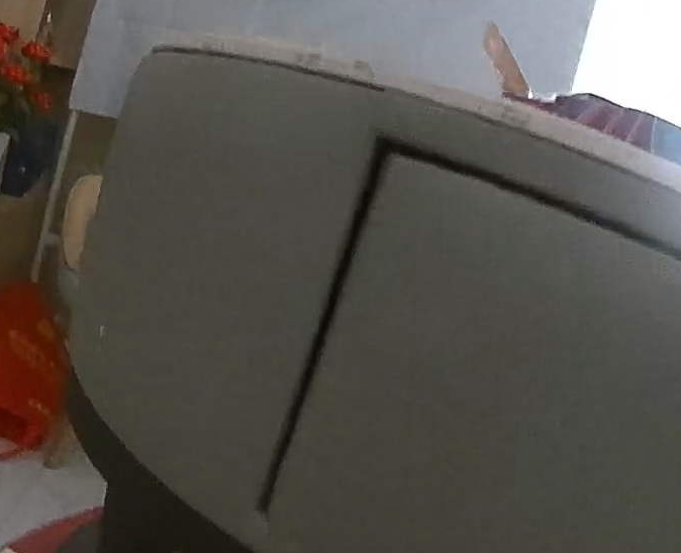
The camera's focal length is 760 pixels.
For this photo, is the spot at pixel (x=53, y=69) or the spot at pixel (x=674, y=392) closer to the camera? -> spot at pixel (x=674, y=392)
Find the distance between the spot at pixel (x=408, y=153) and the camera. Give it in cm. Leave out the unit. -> 21.8
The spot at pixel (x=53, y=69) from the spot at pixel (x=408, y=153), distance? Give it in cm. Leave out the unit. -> 182.7
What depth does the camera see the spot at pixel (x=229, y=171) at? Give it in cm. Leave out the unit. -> 24.7
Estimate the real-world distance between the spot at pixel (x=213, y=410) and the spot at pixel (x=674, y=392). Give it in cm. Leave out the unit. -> 14.7
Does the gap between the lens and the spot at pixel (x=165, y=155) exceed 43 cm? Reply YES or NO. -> NO
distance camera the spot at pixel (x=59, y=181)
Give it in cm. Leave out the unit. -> 186.6
